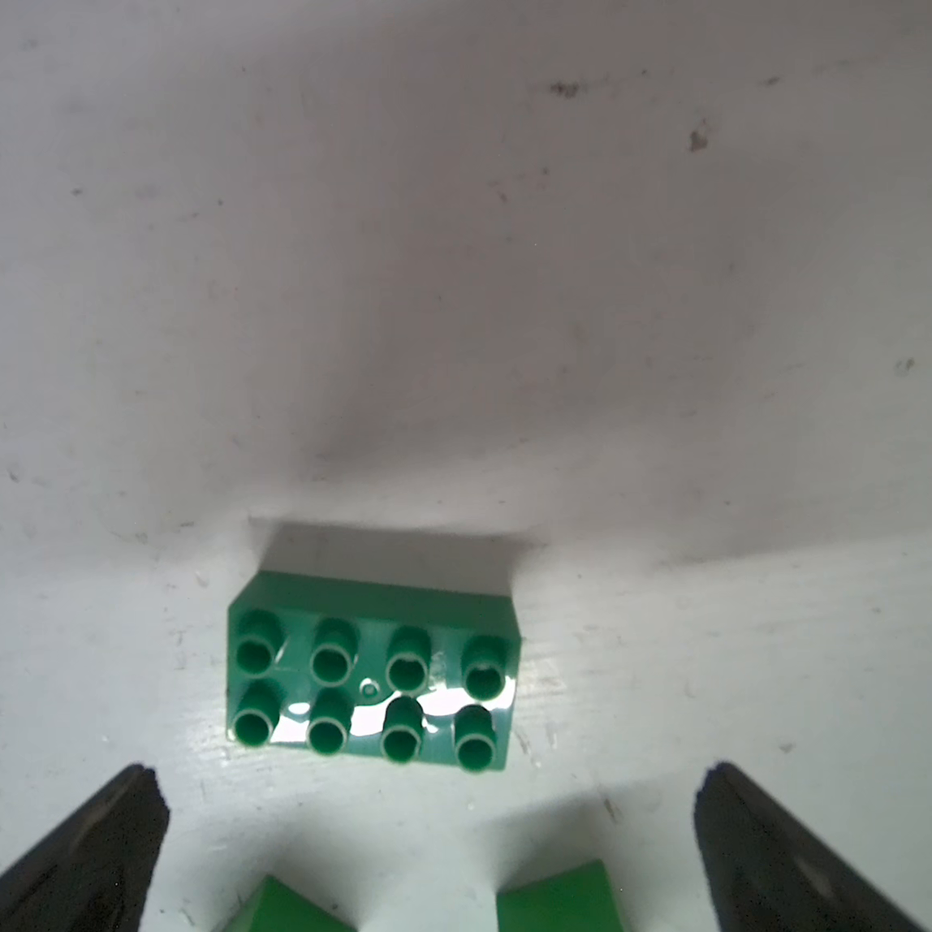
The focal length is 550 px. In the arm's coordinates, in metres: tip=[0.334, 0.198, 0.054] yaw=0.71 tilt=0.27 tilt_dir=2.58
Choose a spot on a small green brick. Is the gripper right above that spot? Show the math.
Small green brick: at (560, 925)
Going straight down, the gripper lands at: (442, 701)
Error right in the picture ≈ 0.030 m
Error up in the picture ≈ -0.063 m
Picture right, in the arm's axes = (cos(yaw), sin(yaw)) = (cos(0.71), sin(0.71)) = (0.758, 0.652)
Picture up, in the arm's axes = (-sin(yaw), cos(yaw)) = (-0.652, 0.758)
Move = error right × picture right + error up × picture up = 0.030 × (0.758, 0.652) + (-0.063) × (-0.652, 0.758) = (0.064, -0.028) m
Goal = tip + move = (0.334, 0.198) + (0.064, -0.028) = (0.398, 0.170) m
Distance to move = √(0.064² + (-0.028)²) = 0.070 m
Lined up (within 0.02 m)? 0.070 ≥ 0.02, so no
